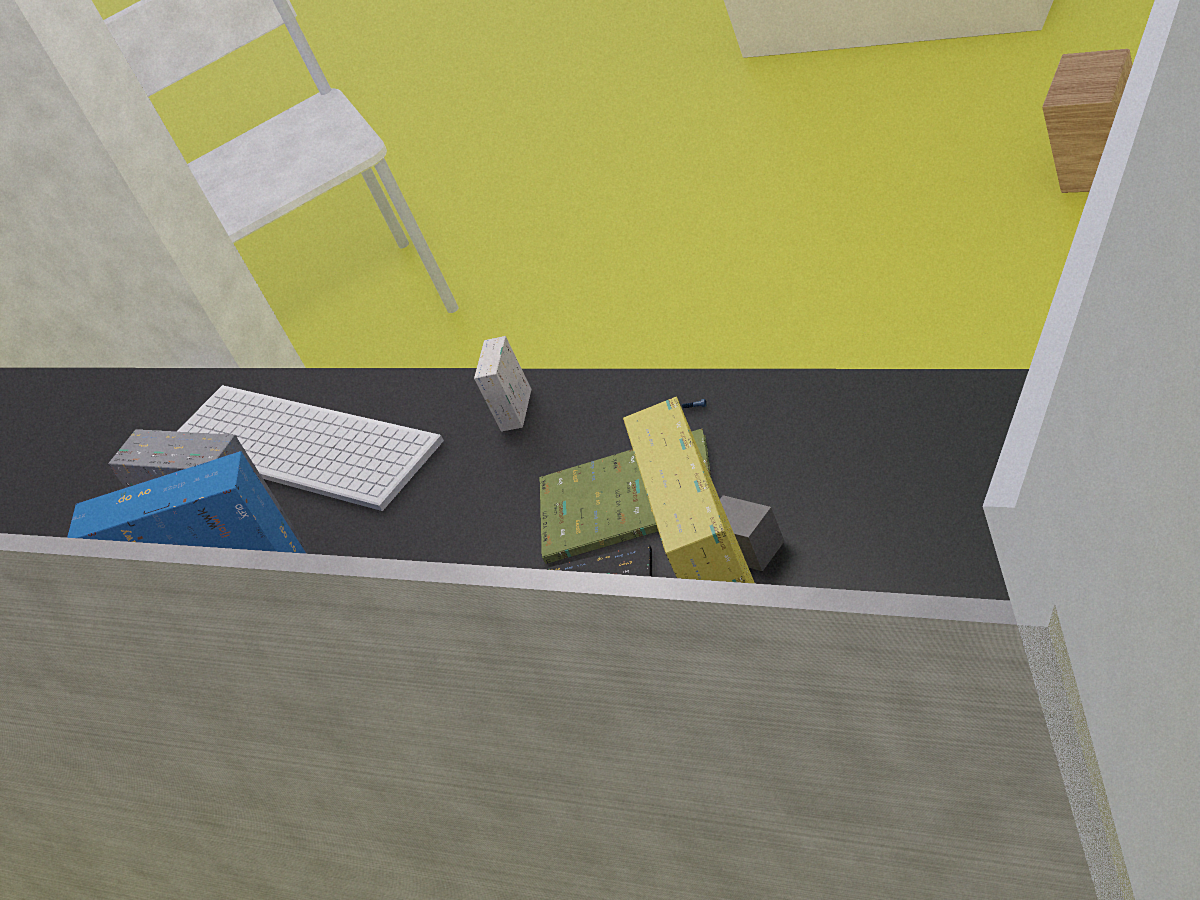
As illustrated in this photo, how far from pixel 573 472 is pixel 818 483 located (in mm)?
311

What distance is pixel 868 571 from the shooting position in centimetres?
189.3

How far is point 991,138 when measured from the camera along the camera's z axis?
4.013 meters

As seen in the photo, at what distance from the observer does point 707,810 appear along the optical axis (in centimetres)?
149.3

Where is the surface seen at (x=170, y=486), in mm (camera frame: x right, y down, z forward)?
(-454, 39, 1912)

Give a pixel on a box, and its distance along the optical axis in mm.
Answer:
[503,383], 2243 mm

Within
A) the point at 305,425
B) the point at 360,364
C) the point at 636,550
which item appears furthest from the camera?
the point at 360,364

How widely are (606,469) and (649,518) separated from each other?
116mm

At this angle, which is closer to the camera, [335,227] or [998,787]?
[998,787]

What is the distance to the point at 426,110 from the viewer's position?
5.052 metres

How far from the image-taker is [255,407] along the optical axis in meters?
2.501

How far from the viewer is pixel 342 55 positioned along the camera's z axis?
18.087 feet

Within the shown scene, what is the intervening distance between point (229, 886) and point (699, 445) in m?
0.729

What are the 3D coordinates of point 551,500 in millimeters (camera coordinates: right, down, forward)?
(-57, 60, 2138)

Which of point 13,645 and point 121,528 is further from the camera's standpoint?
point 121,528

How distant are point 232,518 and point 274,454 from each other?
50.7 cm

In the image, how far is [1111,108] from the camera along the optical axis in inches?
141.16

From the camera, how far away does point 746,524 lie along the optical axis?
1930mm
